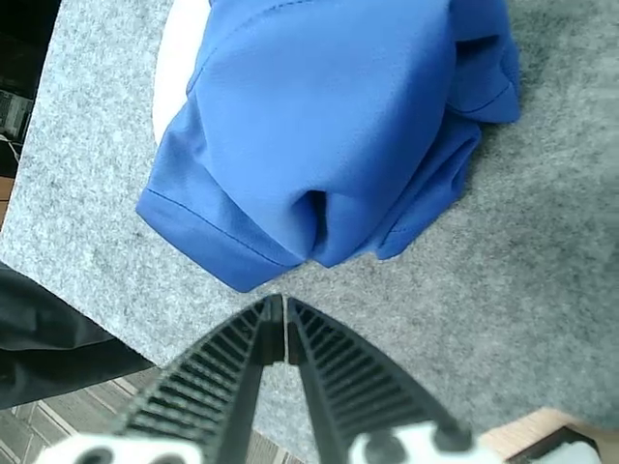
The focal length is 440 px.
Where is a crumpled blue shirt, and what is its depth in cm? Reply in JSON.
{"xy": [329, 127], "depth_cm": 13.9}
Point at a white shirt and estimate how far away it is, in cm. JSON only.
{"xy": [179, 68], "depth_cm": 20.7}
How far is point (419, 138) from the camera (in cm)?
14.2
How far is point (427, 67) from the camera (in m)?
0.122
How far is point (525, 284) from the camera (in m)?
0.206
